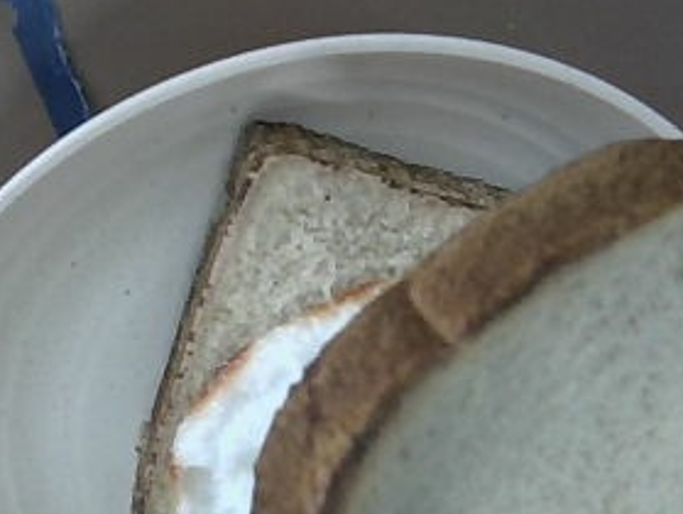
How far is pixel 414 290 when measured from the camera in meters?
0.158

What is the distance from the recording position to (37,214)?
209 mm

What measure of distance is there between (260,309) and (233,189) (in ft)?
0.083

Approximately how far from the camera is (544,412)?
162mm

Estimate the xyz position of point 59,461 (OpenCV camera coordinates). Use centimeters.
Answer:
(-6.3, 4.5, 25.1)

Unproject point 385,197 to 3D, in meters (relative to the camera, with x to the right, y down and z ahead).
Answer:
(0.008, -0.012, 0.220)

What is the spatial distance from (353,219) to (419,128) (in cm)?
2.5

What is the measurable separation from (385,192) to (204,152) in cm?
3.7

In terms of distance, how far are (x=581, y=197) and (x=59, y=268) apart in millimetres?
112

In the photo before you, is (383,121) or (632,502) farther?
(383,121)

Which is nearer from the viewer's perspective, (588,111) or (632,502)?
(632,502)

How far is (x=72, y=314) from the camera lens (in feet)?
0.774

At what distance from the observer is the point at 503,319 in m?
0.150

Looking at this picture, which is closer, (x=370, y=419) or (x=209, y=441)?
(x=370, y=419)

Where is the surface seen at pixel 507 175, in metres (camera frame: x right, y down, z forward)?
(0.034, -0.017, 0.237)

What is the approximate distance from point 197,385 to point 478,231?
0.090 m

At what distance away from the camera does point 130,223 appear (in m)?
0.230

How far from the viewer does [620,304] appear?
0.160 meters

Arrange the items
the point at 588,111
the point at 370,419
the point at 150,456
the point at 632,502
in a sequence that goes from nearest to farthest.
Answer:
1. the point at 370,419
2. the point at 632,502
3. the point at 588,111
4. the point at 150,456

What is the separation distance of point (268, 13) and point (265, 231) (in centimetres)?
4.3

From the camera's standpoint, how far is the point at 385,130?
0.229 metres

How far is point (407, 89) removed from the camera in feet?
0.711

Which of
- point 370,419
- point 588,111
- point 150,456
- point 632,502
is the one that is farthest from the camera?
point 150,456
